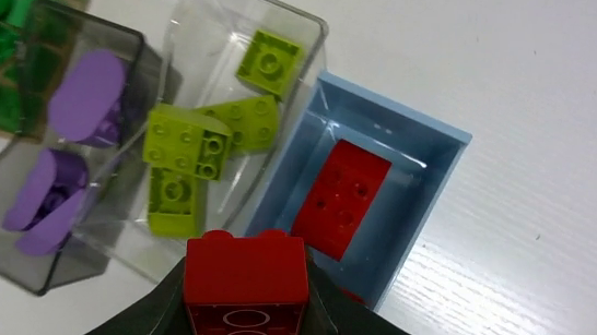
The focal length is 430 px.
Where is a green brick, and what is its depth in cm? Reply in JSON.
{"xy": [187, 142], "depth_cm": 24.2}
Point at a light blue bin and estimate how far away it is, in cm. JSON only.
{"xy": [423, 147], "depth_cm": 22.6}
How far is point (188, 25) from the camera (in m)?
0.262
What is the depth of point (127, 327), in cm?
8.5
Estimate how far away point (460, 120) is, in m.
0.255
